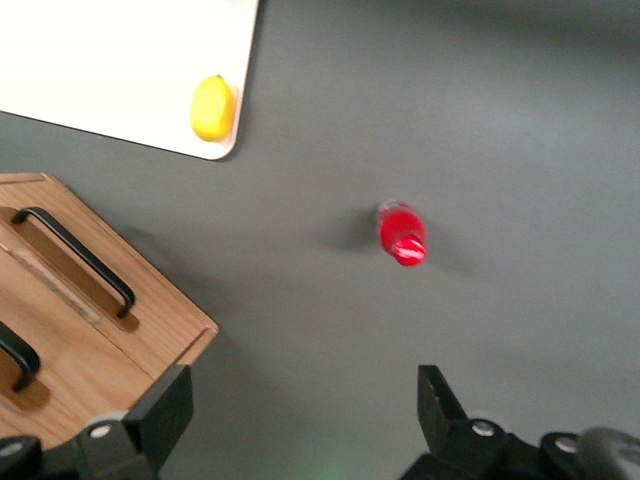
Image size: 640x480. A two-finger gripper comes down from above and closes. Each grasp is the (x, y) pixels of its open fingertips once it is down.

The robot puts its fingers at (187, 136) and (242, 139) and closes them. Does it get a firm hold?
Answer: Yes

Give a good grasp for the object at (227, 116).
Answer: [[213, 144], [230, 76]]

